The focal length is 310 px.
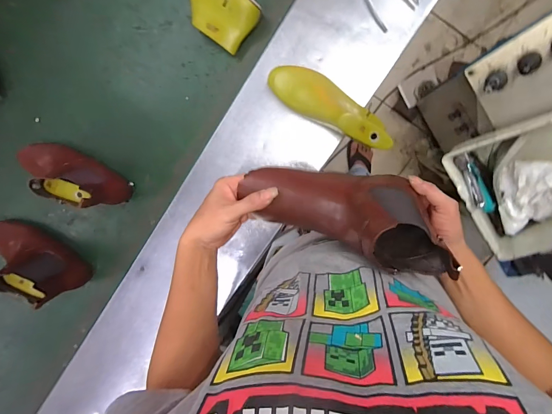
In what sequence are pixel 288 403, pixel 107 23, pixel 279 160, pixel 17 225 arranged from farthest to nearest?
pixel 17 225 > pixel 107 23 > pixel 279 160 > pixel 288 403

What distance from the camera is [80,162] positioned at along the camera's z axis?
2.547 feet

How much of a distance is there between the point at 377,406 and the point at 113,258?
0.785 meters

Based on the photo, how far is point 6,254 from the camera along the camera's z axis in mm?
849

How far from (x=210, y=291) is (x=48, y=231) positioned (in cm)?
65.1

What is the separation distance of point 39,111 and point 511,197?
1.153 meters

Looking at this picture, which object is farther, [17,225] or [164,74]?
[17,225]

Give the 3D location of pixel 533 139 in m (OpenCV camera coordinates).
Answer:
(0.565, -0.148, 0.638)

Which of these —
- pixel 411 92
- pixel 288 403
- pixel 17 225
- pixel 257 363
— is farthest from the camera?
pixel 411 92

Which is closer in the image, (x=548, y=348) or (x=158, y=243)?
(x=548, y=348)

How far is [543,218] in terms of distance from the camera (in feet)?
2.180

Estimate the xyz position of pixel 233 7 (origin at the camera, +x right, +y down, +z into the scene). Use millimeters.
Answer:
(-85, -408, 640)

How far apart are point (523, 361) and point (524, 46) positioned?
0.661 meters

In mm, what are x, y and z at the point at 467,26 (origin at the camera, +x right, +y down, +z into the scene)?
(876, -823, 1355)

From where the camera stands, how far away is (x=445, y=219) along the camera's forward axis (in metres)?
0.409

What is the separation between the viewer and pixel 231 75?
0.699 meters

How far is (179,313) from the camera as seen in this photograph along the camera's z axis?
450 millimetres

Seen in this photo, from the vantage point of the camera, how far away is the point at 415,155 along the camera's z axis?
140.5cm

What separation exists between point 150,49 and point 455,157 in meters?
0.738

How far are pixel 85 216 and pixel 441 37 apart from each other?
5.176 feet

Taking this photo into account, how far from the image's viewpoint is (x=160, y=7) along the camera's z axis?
729mm

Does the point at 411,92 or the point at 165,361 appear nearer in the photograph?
the point at 165,361

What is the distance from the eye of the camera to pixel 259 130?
2.186 ft
